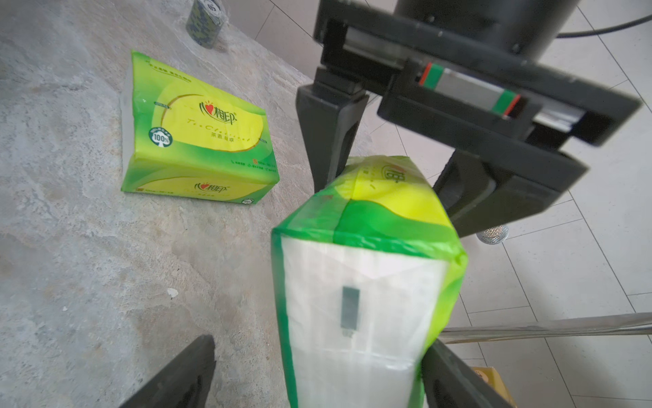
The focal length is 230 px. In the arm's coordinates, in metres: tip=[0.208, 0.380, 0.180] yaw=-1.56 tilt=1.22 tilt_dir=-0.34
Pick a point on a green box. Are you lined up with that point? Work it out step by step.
Green box: at (198, 150)
Spot straight below the gripper: (317, 346)
Offset right in the image ≈ -0.059 m
Offset up in the image ≈ 0.148 m
Image right, in the arm's axes = (cos(yaw), sin(yaw)) = (cos(-1.56), sin(-1.56)) = (0.011, -1.000)
Image up, in the arm's axes = (-sin(yaw), cos(yaw)) = (1.000, 0.011)
Move = offset right × image right + offset up × image up = -0.059 × (0.011, -1.000) + 0.148 × (1.000, 0.011) = (0.147, 0.061) m
New position = tip + move = (0.208, 0.380) + (0.147, 0.061) = (0.355, 0.441) m
Length of the move = √(0.147² + 0.061²) = 0.159 m
Lined up (within 0.02 m)? 0.159 ≥ 0.02, so no
